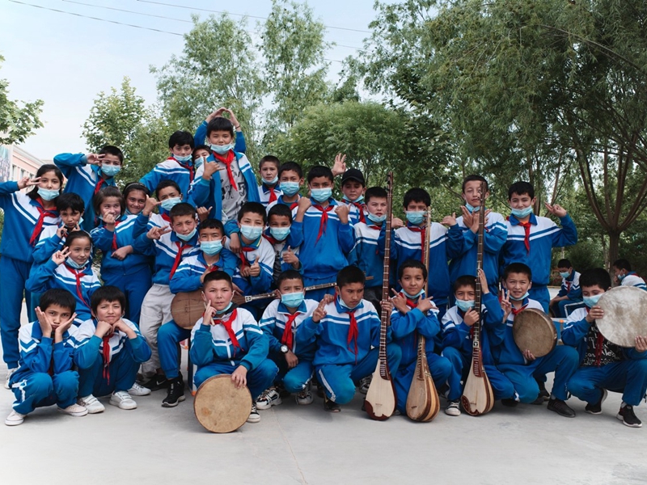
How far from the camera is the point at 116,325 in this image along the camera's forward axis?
5.33 meters

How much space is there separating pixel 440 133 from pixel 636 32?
6.92 m

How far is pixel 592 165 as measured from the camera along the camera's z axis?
17353mm

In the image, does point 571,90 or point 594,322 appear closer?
point 594,322

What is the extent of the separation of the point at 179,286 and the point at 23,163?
2290 inches

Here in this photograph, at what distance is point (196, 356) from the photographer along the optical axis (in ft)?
16.8

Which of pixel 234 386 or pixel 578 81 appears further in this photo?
pixel 578 81

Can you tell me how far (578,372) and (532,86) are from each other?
658 centimetres

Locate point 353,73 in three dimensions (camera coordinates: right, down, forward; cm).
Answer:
(106, -607, 2297)

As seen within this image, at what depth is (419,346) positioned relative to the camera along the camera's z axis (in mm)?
5482

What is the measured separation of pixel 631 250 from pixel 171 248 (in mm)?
32174

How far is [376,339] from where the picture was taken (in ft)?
18.6

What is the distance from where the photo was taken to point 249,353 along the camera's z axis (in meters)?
5.12

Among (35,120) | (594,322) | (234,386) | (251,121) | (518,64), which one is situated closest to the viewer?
(234,386)

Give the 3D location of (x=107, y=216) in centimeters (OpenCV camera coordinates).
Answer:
(-214, -26, 631)

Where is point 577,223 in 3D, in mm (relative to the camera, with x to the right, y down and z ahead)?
(13278, -995, 33455)

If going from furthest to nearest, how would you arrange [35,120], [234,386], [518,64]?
[35,120] > [518,64] > [234,386]

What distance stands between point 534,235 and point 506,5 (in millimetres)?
6348

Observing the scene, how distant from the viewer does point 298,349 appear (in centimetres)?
563

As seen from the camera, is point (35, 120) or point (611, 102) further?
point (35, 120)

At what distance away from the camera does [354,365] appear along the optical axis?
5.63m

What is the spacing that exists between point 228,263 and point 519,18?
25.3 ft

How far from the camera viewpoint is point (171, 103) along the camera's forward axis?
30819 millimetres
